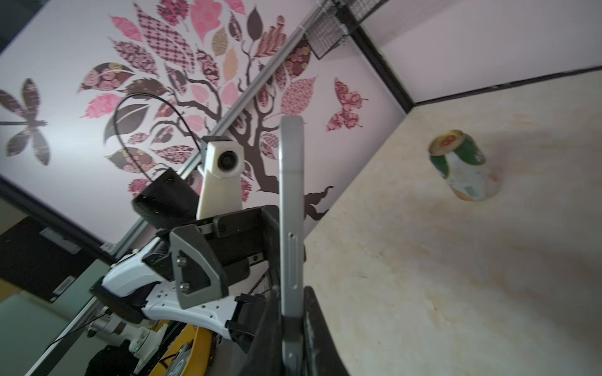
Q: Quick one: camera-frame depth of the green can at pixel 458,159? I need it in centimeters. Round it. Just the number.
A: 33
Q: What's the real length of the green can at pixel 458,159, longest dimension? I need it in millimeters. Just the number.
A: 124
